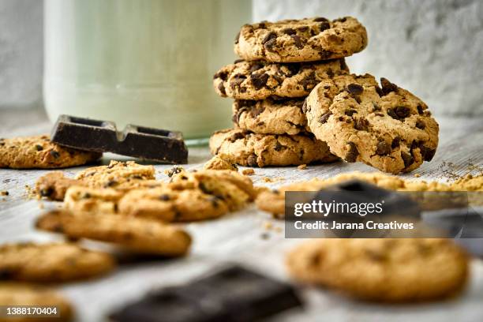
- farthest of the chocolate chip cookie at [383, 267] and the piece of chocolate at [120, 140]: piece of chocolate
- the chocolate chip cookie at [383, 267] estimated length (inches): 2.2
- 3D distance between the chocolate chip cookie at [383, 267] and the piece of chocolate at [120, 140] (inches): 8.1
